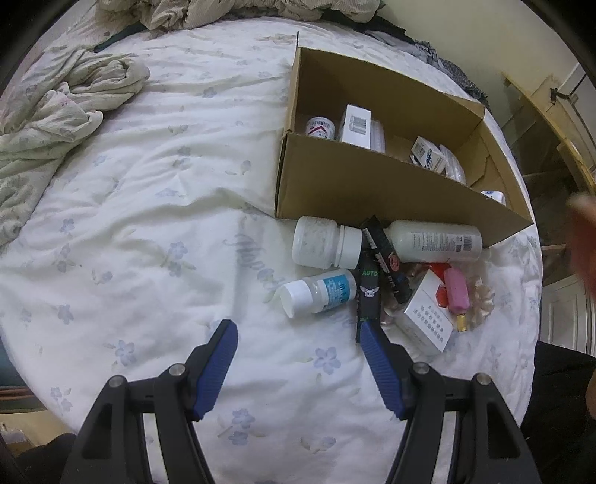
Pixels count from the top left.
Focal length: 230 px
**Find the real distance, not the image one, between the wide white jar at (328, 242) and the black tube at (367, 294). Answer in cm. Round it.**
roughly 5 cm

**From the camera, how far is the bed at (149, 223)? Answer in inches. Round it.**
roughly 7 in

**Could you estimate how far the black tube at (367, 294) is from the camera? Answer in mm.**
roughly 170 mm

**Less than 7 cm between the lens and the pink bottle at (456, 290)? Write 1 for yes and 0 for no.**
0

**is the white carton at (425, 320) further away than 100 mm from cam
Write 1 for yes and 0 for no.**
1

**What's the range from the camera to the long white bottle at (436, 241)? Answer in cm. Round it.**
roughly 17 cm

